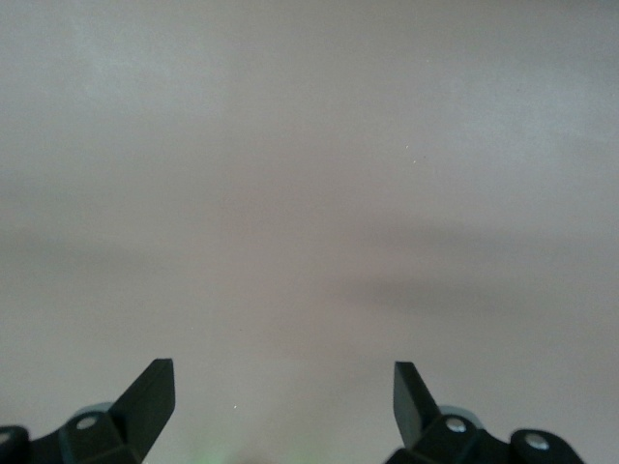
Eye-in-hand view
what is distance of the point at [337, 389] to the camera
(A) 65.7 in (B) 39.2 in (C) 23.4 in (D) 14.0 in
(C)
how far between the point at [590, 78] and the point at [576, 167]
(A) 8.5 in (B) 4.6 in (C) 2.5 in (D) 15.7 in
(B)
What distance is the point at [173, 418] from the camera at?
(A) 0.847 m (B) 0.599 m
(B)
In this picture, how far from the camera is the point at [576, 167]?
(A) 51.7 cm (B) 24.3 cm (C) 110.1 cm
(A)
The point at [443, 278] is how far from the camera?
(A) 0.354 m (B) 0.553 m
(B)
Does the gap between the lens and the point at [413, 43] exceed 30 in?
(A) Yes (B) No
(B)
